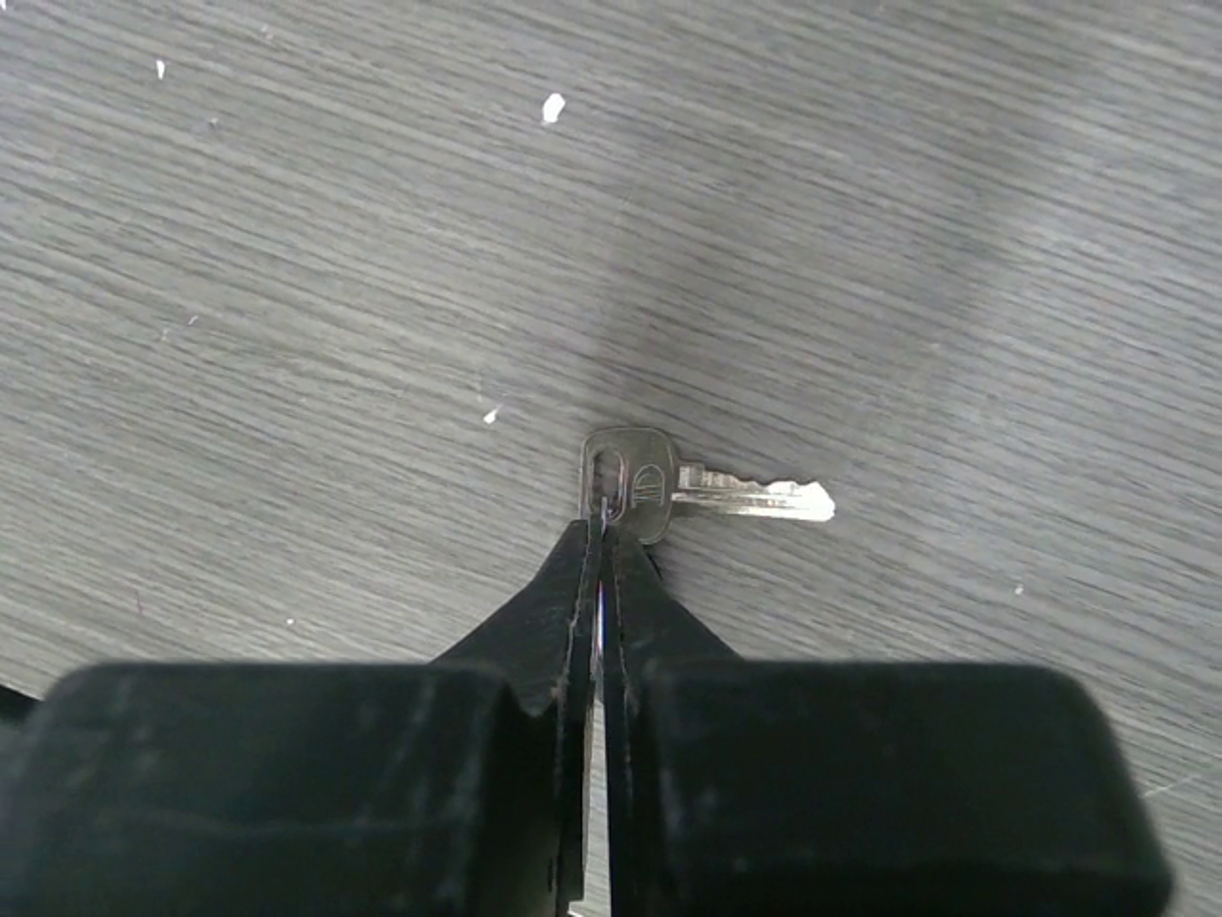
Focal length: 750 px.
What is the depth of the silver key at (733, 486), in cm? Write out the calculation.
Real size ≈ 5.0 cm
Edges: (581, 486), (820, 486)
Size in the image = 820 - 581 = 239 px
Depth = focal length × real size / size in the image = 750 × 5.0 / 239 = 15.7 cm
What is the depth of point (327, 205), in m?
0.151
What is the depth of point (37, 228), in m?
0.163
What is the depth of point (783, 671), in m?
0.035
